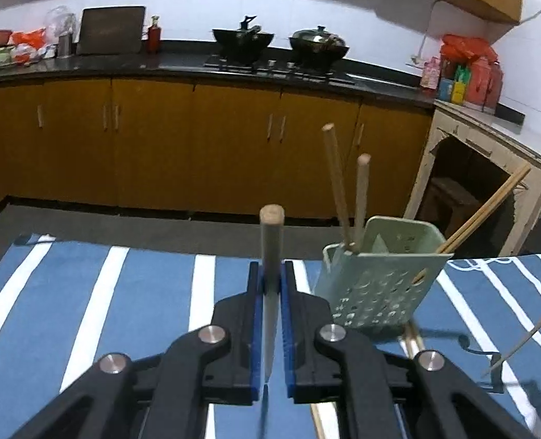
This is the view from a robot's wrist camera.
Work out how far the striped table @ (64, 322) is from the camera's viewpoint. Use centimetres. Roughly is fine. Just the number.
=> 32
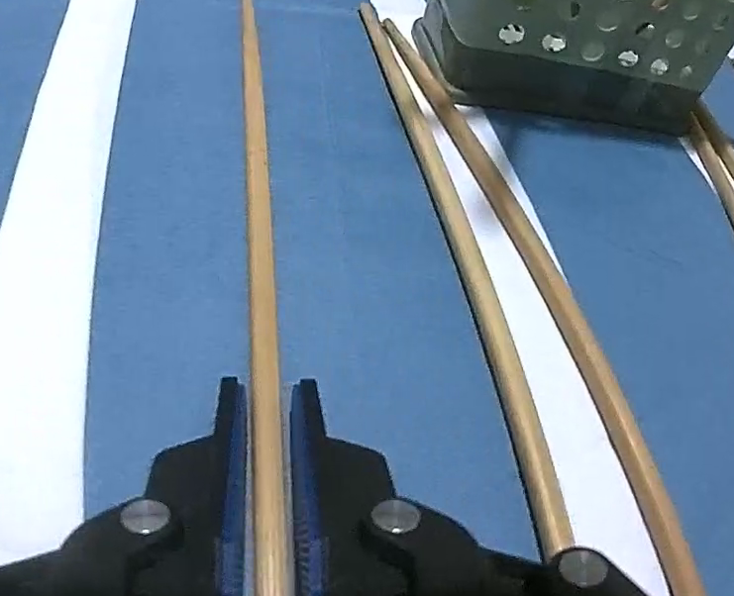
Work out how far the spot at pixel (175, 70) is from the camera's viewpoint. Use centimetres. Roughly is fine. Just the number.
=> 20
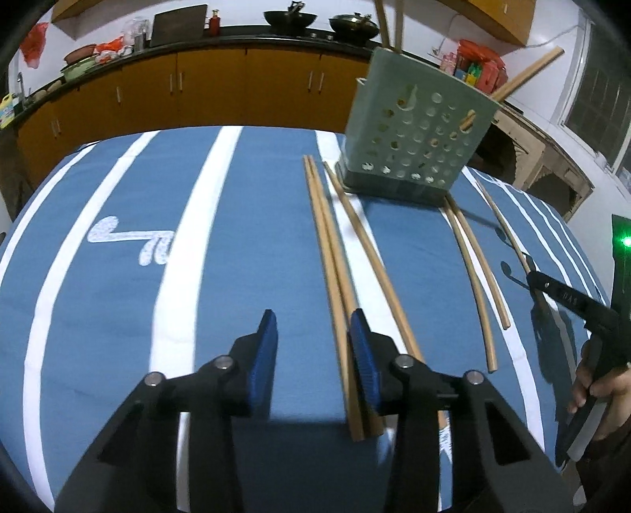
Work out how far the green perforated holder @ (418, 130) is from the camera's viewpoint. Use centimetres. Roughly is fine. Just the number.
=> 18
